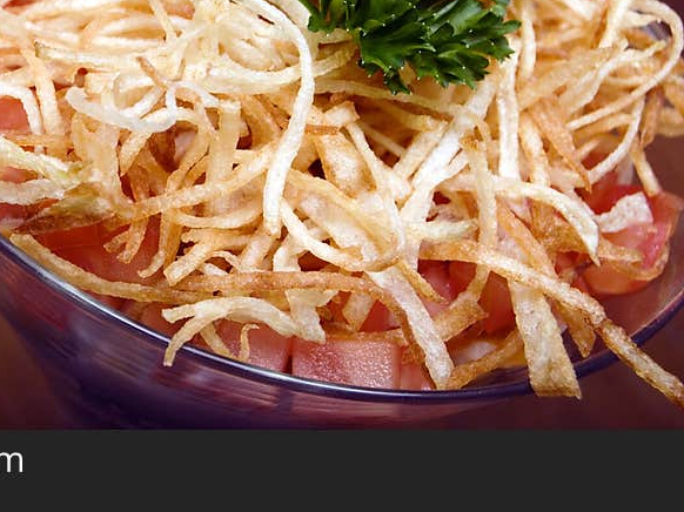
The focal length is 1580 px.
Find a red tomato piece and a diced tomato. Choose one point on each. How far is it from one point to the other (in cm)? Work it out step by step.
Red tomato piece: pixel (349, 362), depth ≈ 18.9 cm
Diced tomato: pixel (98, 255), depth ≈ 19.2 cm
Difference across the image ≈ 3.3 cm
Depth difference = 19.2 − 18.9 = 0.3 cm
Total distance = √(difference across the image² + depth difference²) = √(3.3² + 0.3²) = 3.3 cm
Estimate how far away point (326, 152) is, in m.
0.191
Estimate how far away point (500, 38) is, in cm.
20.3
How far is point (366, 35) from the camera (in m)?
0.197
